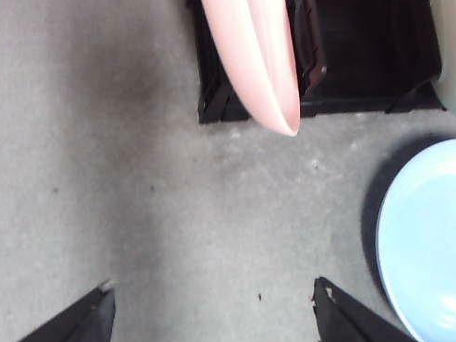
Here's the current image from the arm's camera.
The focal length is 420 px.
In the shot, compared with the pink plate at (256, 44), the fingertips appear lower.
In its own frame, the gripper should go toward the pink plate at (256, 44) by 0.02 m right and 0.07 m up.
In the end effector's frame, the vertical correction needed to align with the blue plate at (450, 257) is 0.12 m down.
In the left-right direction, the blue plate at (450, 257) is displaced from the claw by 0.21 m right.
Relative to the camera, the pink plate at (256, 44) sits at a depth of 0.21 m.
